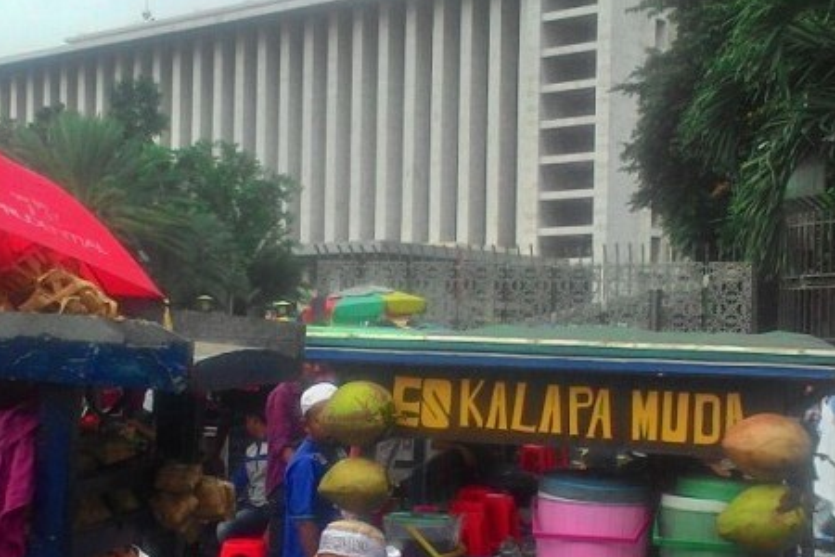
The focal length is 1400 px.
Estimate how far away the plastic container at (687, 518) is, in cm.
503.9
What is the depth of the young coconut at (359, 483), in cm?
528.1
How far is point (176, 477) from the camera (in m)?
3.324
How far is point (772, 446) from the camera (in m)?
4.684
